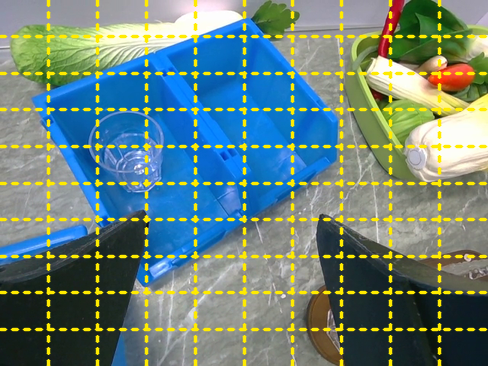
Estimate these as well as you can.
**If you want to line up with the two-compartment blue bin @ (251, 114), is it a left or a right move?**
Right

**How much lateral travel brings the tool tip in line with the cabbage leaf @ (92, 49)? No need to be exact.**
Left: 21cm

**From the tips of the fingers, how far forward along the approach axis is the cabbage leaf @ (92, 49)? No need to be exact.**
33cm

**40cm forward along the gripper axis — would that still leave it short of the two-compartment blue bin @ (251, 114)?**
No

